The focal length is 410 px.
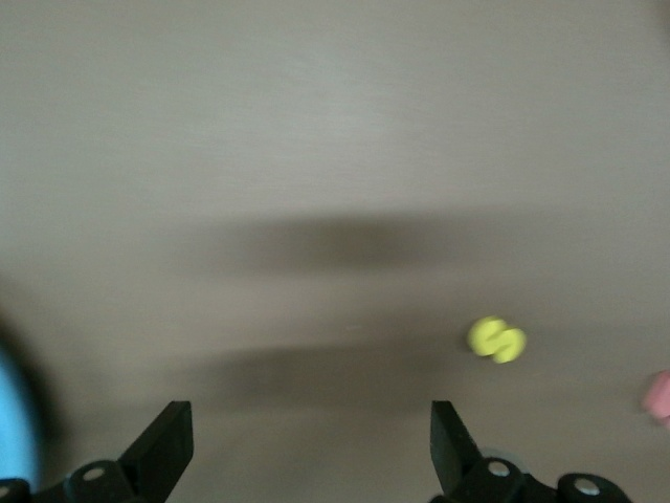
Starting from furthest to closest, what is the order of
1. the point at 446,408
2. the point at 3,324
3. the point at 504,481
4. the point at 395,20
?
the point at 3,324 → the point at 395,20 → the point at 446,408 → the point at 504,481

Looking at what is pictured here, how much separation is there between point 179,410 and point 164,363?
0.09 metres

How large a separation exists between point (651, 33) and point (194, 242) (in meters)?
0.25

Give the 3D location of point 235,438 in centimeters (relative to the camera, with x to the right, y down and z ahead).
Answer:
(-5.9, 10.5, 23.1)

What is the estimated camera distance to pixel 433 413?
0.14 m

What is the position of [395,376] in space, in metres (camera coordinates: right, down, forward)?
(0.032, 0.067, 0.227)

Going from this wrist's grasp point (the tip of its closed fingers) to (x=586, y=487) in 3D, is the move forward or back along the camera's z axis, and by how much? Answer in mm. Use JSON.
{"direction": "back", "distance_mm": 70}

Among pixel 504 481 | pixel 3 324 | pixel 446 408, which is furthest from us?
pixel 3 324

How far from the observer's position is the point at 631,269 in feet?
0.71

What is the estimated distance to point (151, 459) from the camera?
11.8 centimetres

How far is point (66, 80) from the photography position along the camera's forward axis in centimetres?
19.6

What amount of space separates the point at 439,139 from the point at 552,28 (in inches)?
2.94

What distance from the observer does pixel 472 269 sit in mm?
216

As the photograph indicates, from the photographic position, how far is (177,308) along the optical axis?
0.22 m

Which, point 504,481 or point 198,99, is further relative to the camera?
point 198,99

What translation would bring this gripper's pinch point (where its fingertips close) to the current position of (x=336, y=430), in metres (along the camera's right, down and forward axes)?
(0.009, 0.037, 0.068)

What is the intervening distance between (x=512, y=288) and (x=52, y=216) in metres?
0.24

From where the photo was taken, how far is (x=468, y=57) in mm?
197

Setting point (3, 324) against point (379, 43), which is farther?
point (3, 324)

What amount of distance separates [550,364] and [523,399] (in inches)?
1.00

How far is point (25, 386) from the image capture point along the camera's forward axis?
0.709 feet

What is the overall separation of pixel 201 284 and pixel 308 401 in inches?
3.47

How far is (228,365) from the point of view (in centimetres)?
22.3

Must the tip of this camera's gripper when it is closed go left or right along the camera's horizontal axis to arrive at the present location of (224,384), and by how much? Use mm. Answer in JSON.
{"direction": "left", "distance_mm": 53}

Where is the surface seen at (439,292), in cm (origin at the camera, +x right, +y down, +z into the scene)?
(5.4, 2.0, 21.8)

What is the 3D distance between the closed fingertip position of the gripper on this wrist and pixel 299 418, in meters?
0.07

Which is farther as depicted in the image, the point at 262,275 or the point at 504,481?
the point at 262,275
